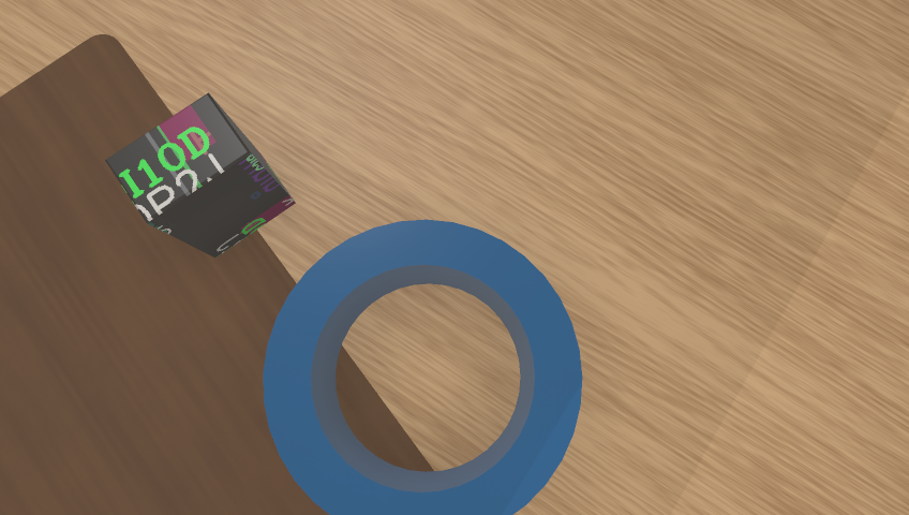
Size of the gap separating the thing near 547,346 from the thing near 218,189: 3.8cm
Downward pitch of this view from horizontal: 80°
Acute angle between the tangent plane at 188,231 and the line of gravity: 0°
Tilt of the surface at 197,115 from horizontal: 0°
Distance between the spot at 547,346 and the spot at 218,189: 12.5cm
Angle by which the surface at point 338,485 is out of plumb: 90°
